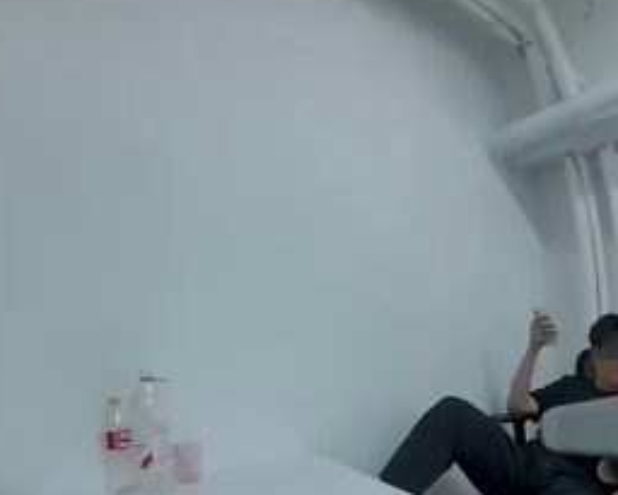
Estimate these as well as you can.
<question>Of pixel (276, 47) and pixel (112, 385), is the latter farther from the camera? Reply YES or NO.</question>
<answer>NO</answer>
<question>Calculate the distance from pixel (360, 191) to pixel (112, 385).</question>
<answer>Roughly 3.5 feet.</answer>
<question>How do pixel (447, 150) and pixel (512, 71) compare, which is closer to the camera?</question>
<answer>I'd say pixel (447, 150).</answer>
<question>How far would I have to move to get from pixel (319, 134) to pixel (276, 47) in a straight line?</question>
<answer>They're about 1.3 feet apart.</answer>
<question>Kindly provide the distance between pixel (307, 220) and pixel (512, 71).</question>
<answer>Roughly 6.7 feet.</answer>
